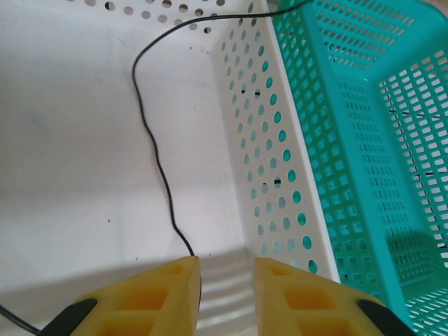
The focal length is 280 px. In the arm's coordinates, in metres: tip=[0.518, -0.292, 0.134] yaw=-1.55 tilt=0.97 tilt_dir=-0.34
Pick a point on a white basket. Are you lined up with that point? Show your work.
White basket: at (85, 220)
Spot straight below the gripper: (148, 280)
Gap right in the picture: about -0.046 m
Gap up in the picture: about 0.037 m
Picture right, in the arm's axes = (cos(yaw), sin(yaw)) = (cos(-1.55), sin(-1.55)) = (0.021, -1.000)
Picture up, in the arm's axes = (-sin(yaw), cos(yaw)) = (1.000, 0.021)
Move = gap right * picture right + gap up * picture up = -0.046 * (0.021, -1.000) + 0.037 * (1.000, 0.021) = (0.036, 0.047) m
New position = tip + move = (0.518, -0.292) + (0.036, 0.047) = (0.554, -0.245) m
Length of the move = sqrt(0.036^2 + 0.047^2) = 0.059 m
Lined up (within 0.02 m)? 0.059 >= 0.02, so no
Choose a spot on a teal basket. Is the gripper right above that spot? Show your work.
Teal basket: at (366, 63)
Spot straight below the gripper: (148, 280)
Gap right in the picture: about 0.258 m
Gap up in the picture: about 0.278 m
Picture right, in the arm's axes = (cos(yaw), sin(yaw)) = (cos(-1.55), sin(-1.55)) = (0.021, -1.000)
Picture up, in the arm's axes = (-sin(yaw), cos(yaw)) = (1.000, 0.021)
Move = gap right * picture right + gap up * picture up = 0.258 * (0.021, -1.000) + 0.278 * (1.000, 0.021) = (0.283, -0.252) m
New position = tip + move = (0.518, -0.292) + (0.283, -0.252) = (0.801, -0.544) m
Length of the move = sqrt(0.283^2 + (-0.252)^2) = 0.379 m
Lined up (within 0.02 m)? 0.379 >= 0.02, so no
